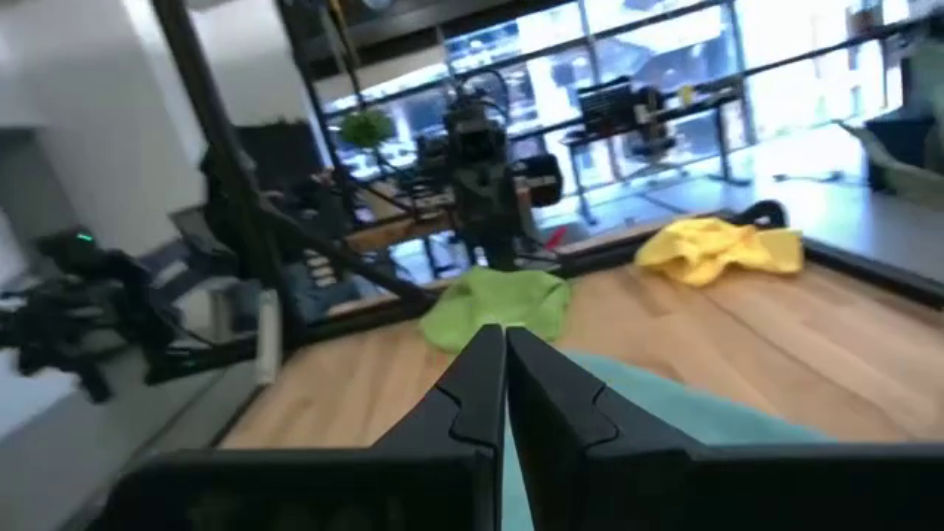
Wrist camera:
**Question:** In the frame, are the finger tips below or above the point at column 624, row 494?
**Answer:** Above

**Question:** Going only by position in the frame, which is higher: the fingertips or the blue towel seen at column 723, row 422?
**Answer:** The fingertips

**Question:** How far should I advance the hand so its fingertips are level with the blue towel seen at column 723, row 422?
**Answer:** 7.8in

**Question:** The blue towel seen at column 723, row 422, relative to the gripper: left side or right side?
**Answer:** Right

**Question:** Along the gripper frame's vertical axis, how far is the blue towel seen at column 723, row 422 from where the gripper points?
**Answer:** 7.1in down

